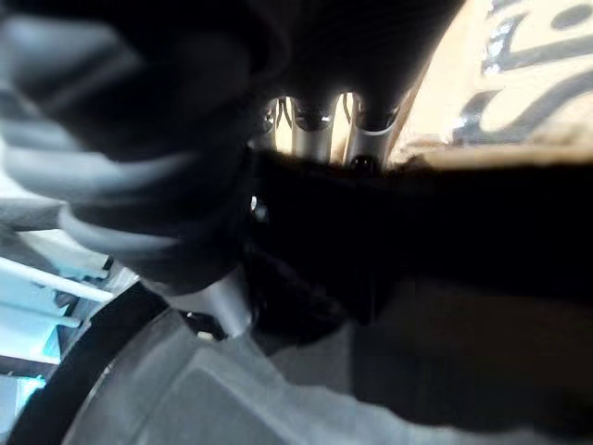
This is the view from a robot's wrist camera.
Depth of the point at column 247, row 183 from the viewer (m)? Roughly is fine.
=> 0.07 m.
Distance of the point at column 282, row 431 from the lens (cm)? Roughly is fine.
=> 11 cm.
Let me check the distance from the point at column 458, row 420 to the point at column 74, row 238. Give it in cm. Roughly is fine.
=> 13 cm.
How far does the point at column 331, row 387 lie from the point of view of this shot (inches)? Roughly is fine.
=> 4 in.
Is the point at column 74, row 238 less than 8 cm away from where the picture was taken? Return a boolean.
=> True
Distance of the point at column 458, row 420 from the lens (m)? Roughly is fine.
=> 0.10 m.
